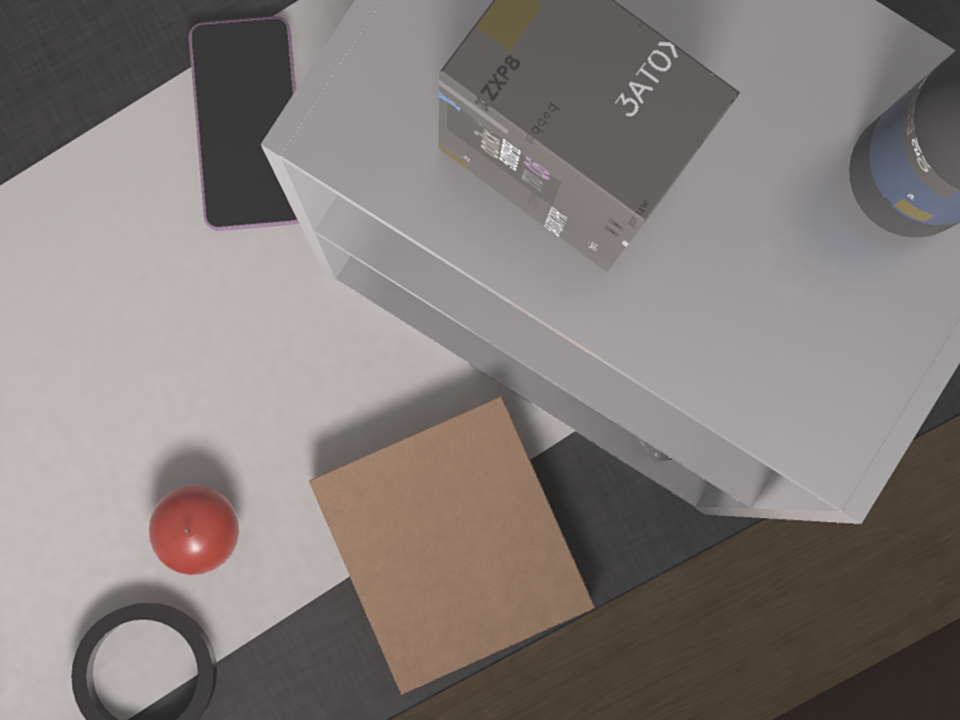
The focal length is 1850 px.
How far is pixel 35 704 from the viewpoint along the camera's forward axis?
1.292 meters

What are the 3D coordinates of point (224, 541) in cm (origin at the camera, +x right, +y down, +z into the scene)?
(-17.3, 12.3, 125.7)

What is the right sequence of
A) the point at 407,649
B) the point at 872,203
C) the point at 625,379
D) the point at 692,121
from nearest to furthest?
the point at 692,121, the point at 872,203, the point at 625,379, the point at 407,649

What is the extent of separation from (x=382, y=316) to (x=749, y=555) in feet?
2.641

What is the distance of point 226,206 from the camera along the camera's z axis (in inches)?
51.69

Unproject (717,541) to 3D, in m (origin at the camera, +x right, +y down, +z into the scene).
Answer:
(0.168, 0.129, 1.313)

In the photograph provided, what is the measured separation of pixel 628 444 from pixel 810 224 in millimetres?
480

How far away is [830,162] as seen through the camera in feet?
2.774

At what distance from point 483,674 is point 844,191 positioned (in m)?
1.219

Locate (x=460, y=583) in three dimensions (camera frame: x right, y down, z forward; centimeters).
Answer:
(-1.3, 15.2, 126.4)

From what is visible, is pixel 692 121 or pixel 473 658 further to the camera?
pixel 473 658

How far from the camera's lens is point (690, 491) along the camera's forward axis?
1304 millimetres

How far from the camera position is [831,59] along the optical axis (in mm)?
849

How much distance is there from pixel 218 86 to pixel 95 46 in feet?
0.311

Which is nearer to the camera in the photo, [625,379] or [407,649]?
[625,379]

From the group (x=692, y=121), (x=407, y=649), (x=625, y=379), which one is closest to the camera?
(x=692, y=121)

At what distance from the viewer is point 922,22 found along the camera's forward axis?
1344mm

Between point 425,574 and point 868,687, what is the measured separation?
0.789 m

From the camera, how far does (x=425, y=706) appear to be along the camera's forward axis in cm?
197.6

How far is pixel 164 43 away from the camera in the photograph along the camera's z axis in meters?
1.330

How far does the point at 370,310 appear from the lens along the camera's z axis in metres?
1.318

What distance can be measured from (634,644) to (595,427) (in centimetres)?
73.3
